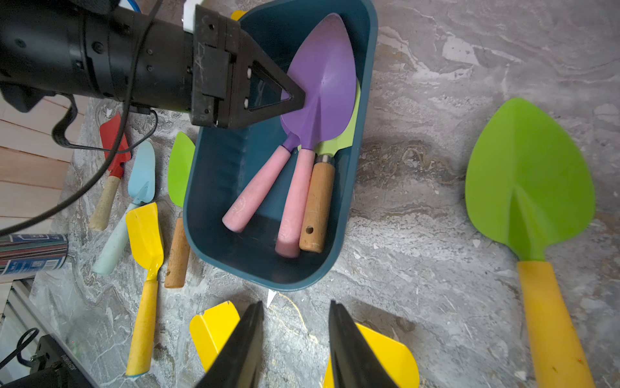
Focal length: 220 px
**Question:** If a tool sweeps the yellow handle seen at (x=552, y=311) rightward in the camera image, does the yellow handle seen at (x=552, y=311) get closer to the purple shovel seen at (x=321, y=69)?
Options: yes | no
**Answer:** no

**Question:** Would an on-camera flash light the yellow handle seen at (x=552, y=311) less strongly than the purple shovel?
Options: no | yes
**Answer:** no

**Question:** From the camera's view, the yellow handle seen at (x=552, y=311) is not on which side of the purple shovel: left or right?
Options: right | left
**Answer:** left

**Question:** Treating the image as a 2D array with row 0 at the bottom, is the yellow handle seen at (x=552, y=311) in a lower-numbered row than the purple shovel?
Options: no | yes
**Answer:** yes

